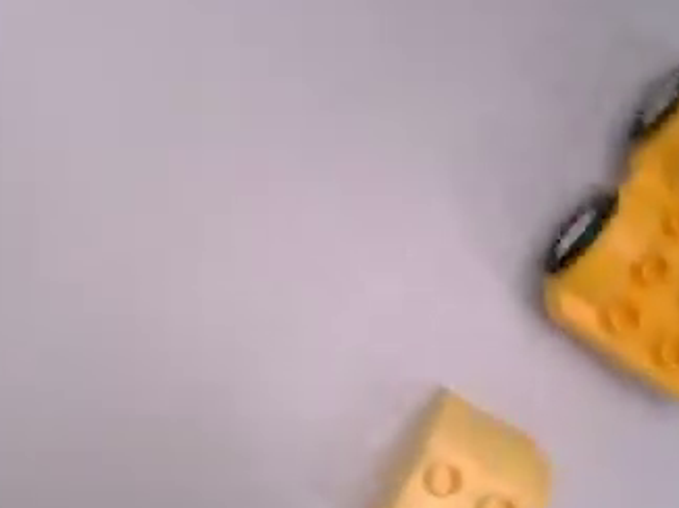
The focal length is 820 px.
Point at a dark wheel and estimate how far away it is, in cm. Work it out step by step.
Position in the image: (584, 227)
Edge pixels: (547, 272), (610, 192)
Span in pixels = √((610 - 547)² + (272 - 192)²) = 102 px
Physical span ≈ 2.7 cm
Distance = focal length × physical span / span in pixels = 820 × 2.7 / 102 = 21.7 cm
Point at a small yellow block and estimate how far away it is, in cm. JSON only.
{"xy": [473, 488], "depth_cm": 20.4}
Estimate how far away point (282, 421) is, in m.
0.230
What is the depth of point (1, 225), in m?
0.237
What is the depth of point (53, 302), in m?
0.234
